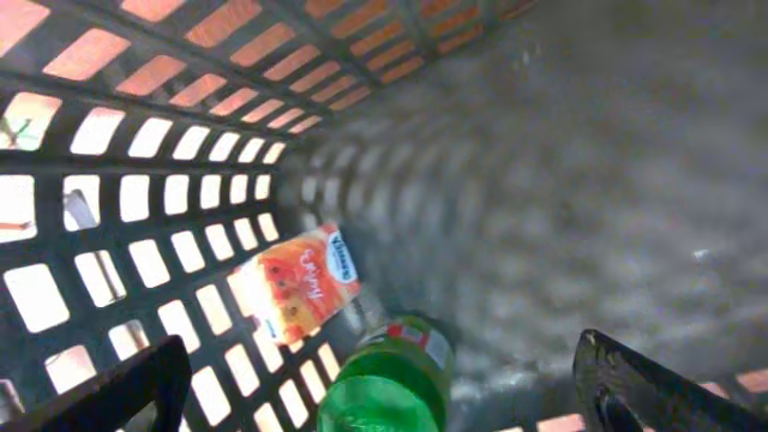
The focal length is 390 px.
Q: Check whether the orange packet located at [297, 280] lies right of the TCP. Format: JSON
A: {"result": false}
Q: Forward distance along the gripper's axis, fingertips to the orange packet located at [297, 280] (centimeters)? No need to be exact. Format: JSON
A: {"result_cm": 11}
